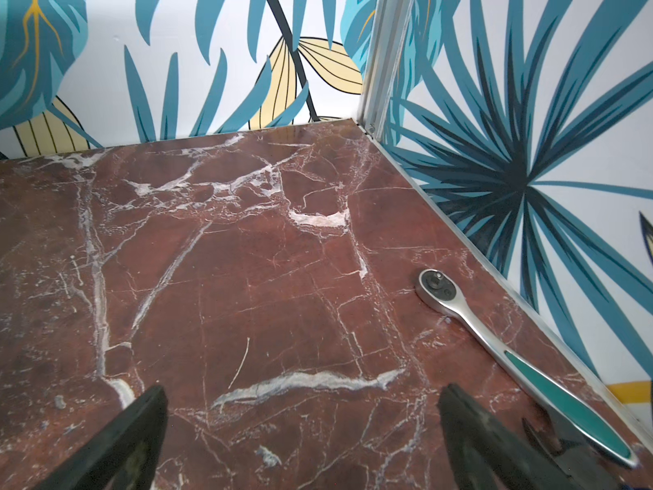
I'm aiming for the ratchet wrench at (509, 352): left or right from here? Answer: right
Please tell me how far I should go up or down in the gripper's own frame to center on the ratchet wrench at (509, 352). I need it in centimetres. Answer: 6.8 cm down
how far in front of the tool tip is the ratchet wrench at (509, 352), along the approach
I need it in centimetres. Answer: about 8.2 cm
